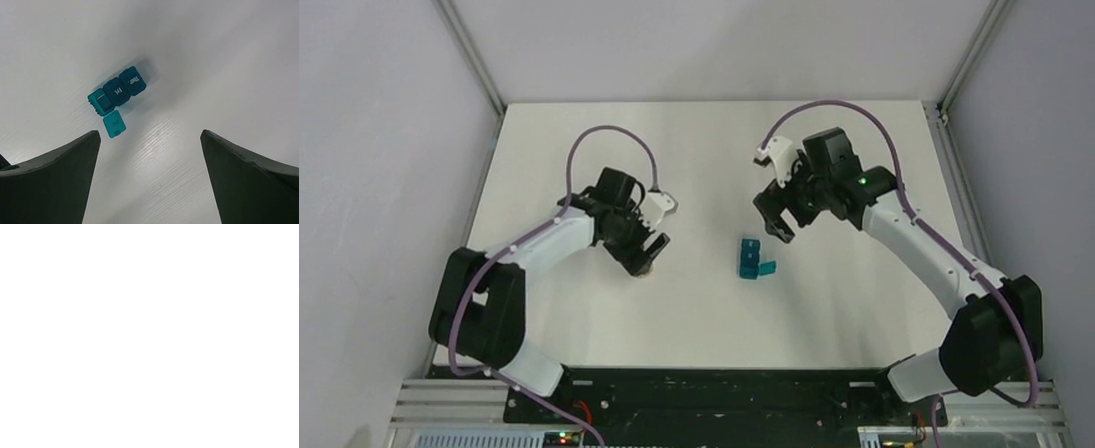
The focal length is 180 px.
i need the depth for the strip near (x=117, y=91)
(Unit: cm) 27.7
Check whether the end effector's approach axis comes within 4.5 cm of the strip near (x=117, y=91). No
